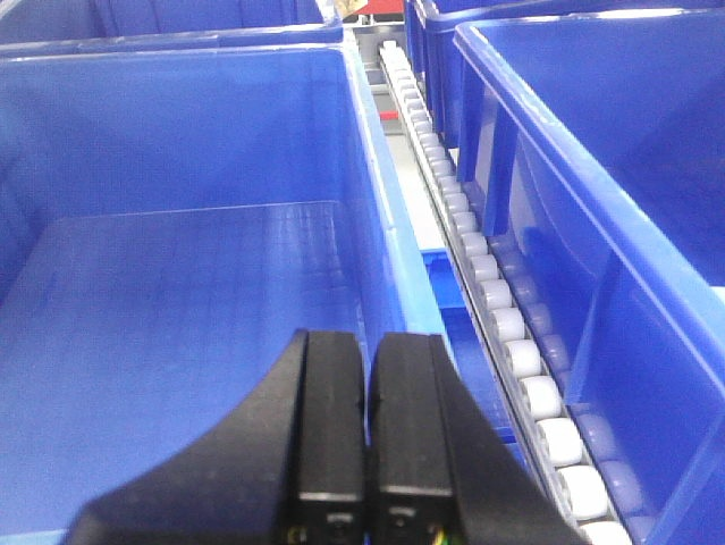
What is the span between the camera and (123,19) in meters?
0.819

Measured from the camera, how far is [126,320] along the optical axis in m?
0.450

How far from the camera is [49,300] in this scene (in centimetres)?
46.8

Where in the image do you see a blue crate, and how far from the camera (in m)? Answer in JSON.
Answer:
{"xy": [170, 285], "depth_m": 0.482}

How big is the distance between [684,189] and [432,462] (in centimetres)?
60.4

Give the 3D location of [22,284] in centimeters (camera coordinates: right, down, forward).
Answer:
(-29.4, 1.0, 48.2)

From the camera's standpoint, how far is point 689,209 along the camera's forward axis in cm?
56.0

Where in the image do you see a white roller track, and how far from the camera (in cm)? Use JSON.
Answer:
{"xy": [487, 285], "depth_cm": 51.8}

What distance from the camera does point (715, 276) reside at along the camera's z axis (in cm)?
49.3

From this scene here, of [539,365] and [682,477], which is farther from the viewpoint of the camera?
[539,365]

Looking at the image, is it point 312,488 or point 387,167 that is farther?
point 387,167

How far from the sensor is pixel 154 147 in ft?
1.671

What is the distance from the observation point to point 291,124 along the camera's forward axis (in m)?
0.509

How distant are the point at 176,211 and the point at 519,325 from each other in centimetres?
34.4

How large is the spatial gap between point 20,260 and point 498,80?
17.12 inches

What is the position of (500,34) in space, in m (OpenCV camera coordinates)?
(0.134, -0.230, 0.539)

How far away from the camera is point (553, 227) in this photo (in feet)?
1.264

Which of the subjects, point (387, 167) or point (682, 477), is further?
point (387, 167)

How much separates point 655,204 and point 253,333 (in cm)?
41.0
